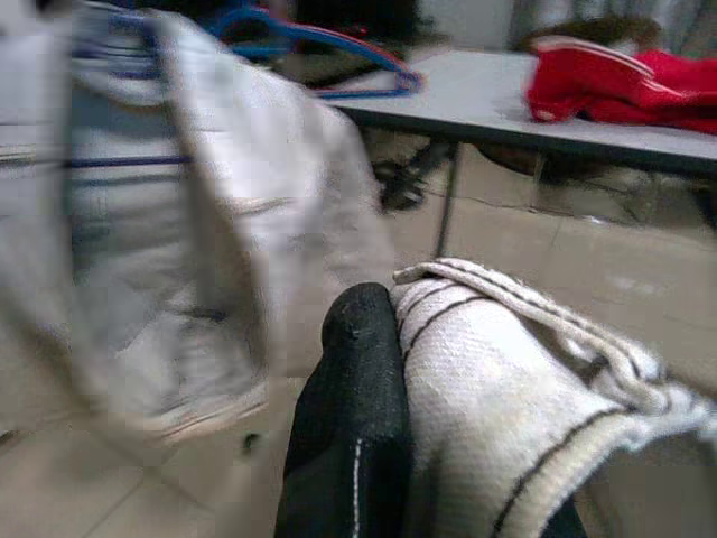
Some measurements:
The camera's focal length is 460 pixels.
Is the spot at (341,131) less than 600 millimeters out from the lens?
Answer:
Yes.
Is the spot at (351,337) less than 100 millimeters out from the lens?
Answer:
Yes.
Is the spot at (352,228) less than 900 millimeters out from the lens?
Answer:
Yes.
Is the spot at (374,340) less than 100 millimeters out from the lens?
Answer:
Yes.
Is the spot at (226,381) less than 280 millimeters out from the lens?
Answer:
No.
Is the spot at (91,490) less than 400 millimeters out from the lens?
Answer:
No.
